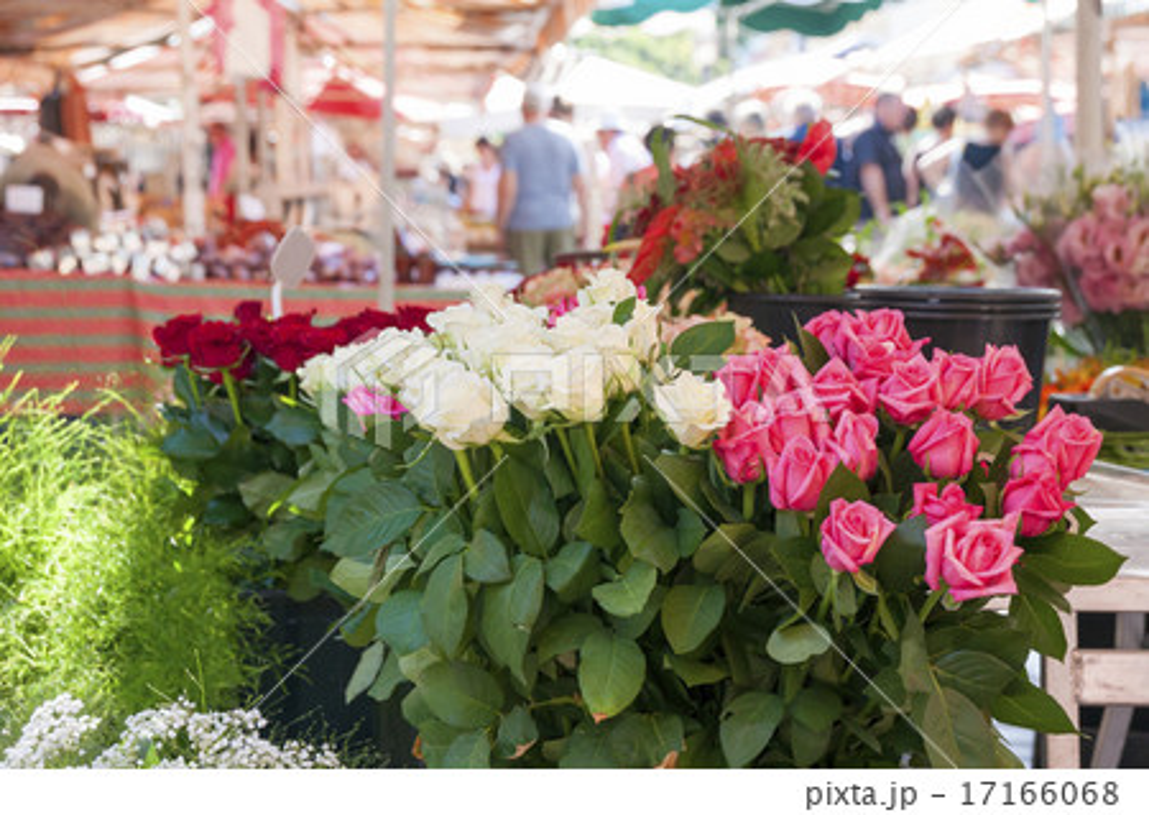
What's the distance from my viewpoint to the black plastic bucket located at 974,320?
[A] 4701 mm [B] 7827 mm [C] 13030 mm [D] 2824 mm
D
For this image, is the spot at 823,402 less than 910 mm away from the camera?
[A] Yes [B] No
B
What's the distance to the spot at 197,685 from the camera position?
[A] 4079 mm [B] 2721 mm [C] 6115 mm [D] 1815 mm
B
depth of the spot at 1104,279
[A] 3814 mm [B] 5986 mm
A
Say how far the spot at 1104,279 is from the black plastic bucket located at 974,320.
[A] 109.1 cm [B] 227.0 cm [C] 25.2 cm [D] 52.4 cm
A
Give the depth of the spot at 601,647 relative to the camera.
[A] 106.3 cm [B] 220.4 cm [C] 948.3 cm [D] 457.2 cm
B
